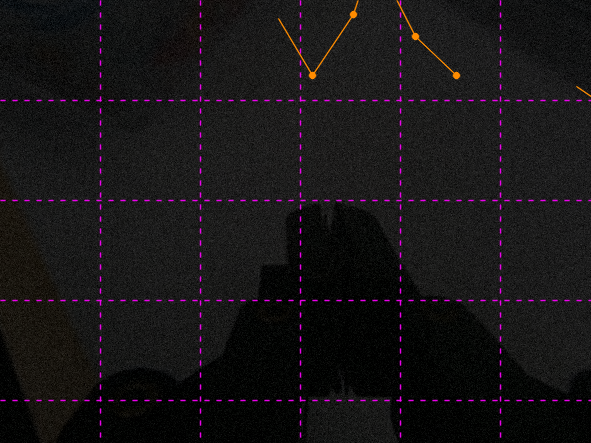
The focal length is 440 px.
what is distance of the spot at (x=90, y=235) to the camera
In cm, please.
18.1
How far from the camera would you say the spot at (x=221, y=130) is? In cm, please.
20.0
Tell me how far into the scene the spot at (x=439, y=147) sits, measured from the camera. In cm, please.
18.7
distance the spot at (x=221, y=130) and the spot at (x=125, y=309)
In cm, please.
8.9
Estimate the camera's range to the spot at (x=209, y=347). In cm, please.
15.6
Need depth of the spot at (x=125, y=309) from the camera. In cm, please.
16.5
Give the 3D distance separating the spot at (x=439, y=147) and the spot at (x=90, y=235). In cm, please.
15.2
